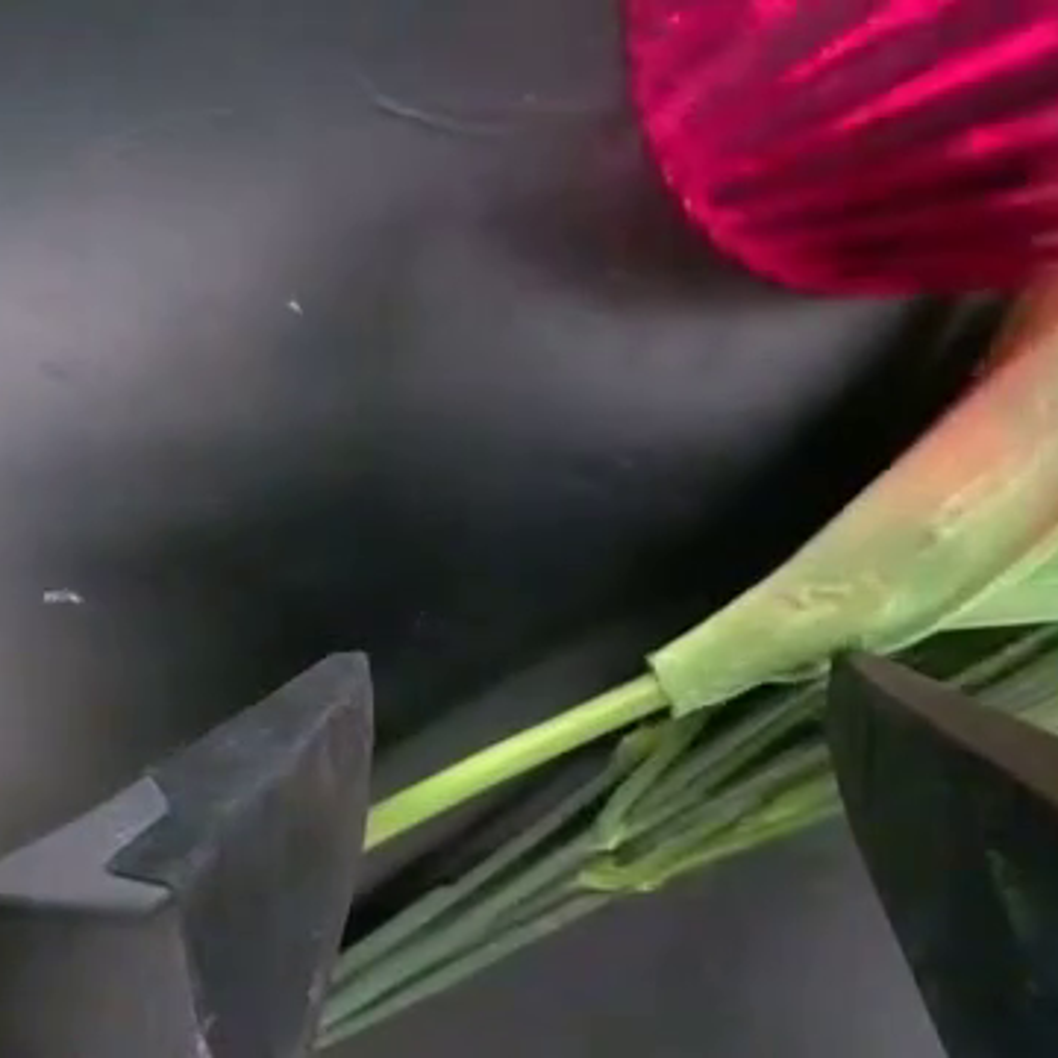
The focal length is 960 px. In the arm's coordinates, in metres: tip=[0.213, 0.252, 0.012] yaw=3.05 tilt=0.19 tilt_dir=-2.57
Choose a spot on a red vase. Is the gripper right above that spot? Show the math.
Red vase: at (1047, 119)
Going straight down, the gripper lands at: (591, 636)
Gap right in the image ≈ 0.023 m
Gap up in the image ≈ 0.056 m
Image right, in the arm's axes = (cos(yaw), sin(yaw)) = (cos(3.05), sin(3.05)) = (-0.996, 0.091)
Image up, in the arm's axes = (-sin(yaw), cos(yaw)) = (-0.091, -0.996)
Move = gap right × image right + gap up × image up = 0.023 × (-0.996, 0.091) + 0.056 × (-0.091, -0.996) = (-0.028, -0.054) m
Target = tip + move = (0.213, 0.252) + (-0.028, -0.054) = (0.185, 0.198) m
Length of the move = √((-0.028)² + (-0.054)²) = 0.061 m
Lined up (within 0.02 m)? 0.061 ≥ 0.02, so no
